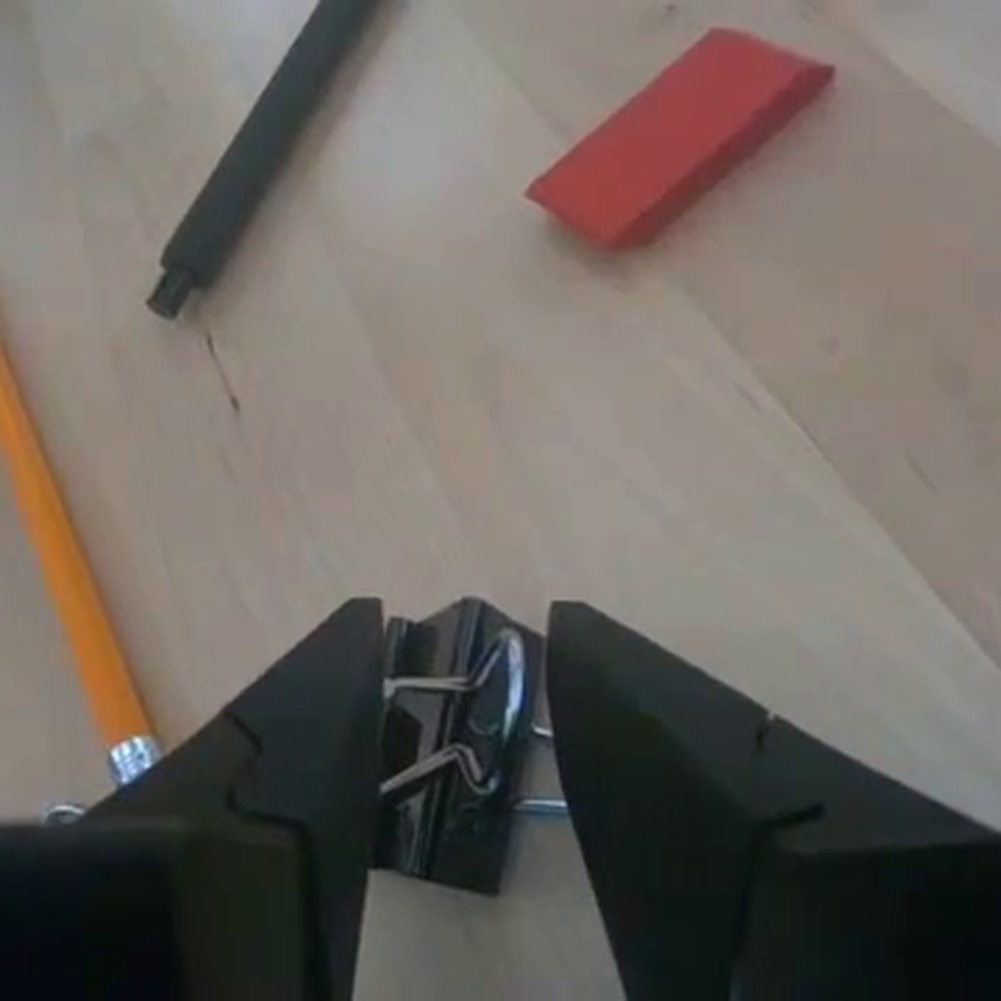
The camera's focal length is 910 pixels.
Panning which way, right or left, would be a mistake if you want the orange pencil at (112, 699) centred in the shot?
right
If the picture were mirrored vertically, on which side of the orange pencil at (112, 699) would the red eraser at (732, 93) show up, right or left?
right
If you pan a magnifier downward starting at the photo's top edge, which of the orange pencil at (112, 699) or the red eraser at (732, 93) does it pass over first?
the red eraser
